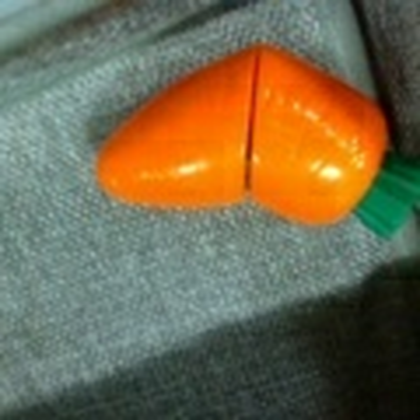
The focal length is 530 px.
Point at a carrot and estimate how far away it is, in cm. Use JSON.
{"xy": [309, 145], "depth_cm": 11.3}
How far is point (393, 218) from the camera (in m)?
0.12
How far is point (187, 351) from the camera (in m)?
0.17
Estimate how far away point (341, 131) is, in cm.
11.4
